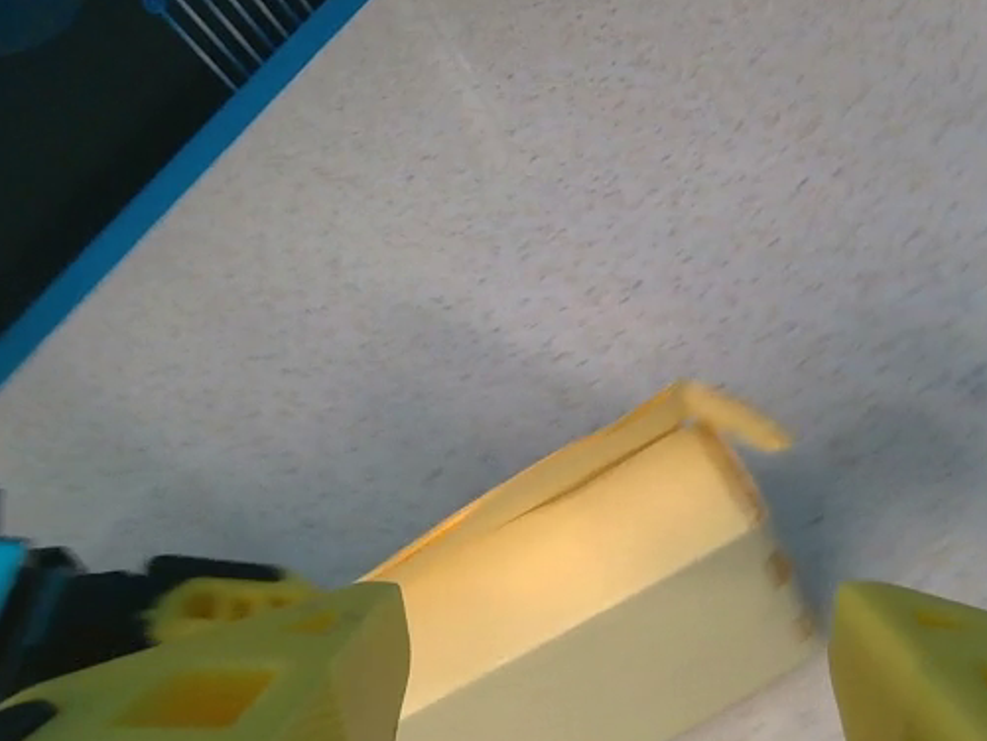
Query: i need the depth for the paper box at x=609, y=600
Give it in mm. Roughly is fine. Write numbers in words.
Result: Two hundred two millimetres
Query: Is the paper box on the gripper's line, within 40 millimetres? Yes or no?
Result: No
